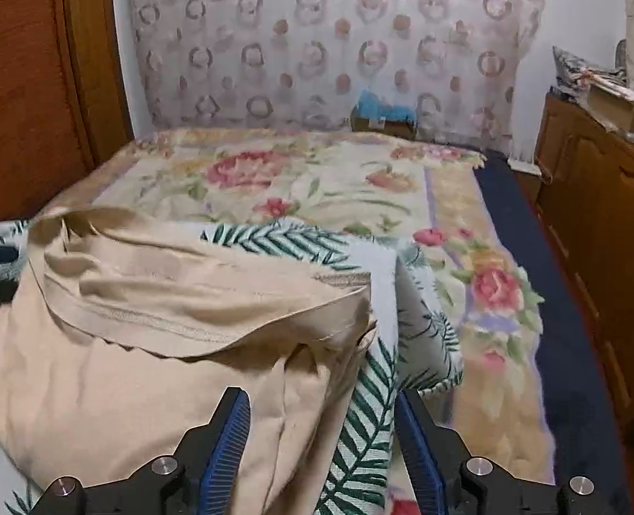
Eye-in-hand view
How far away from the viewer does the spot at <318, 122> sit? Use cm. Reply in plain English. I'd say 196.9 cm.
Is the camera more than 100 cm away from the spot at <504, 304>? No
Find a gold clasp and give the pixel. I can't spot any gold clasp.
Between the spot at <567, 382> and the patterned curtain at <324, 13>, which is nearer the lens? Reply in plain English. That would be the spot at <567, 382>.
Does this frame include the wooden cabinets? Yes
